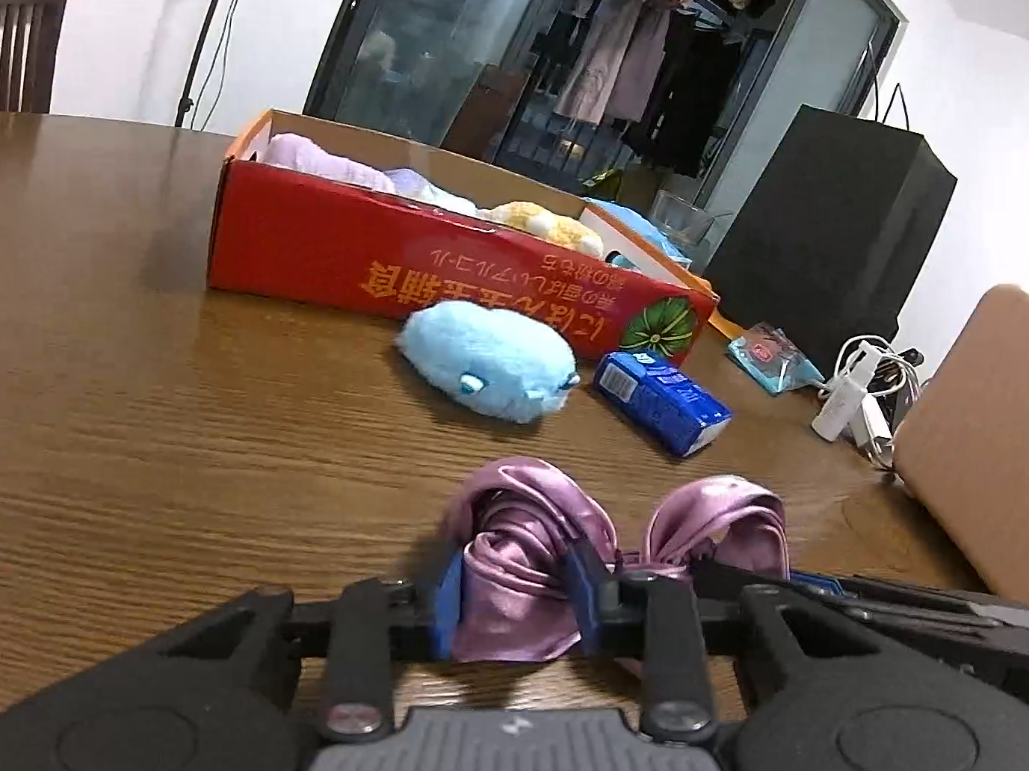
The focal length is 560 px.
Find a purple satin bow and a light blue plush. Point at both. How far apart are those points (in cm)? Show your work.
Purple satin bow: pixel (521, 518), depth ≈ 15.2 cm
Light blue plush: pixel (485, 361), depth ≈ 24.2 cm
Gap in the image plane ≈ 5.4 cm
Depth gap = 24.2 - 15.2 = 9.0 cm
Distance = √(gap in the image plane² + depth gap²) = √(5.4² + 9.0²) = 10.5 cm
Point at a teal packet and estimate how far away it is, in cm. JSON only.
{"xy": [772, 361], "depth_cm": 51.0}
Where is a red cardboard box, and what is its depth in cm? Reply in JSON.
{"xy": [410, 264], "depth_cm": 28.0}
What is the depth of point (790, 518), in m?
0.306
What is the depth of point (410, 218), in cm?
26.3
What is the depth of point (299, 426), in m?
0.203
